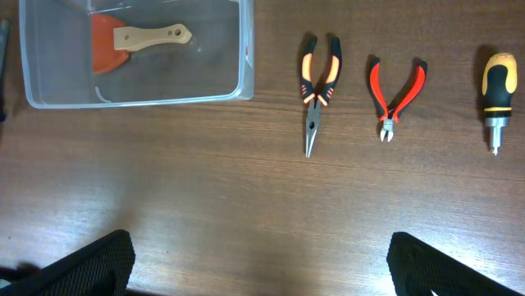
Relative to the end effector, the stubby yellow-black screwdriver at [496, 87] falls on the right.
Looking through the wrist camera, the vertical separation between the gripper's forward line and the stubby yellow-black screwdriver at [496, 87] is 0.6 cm up.
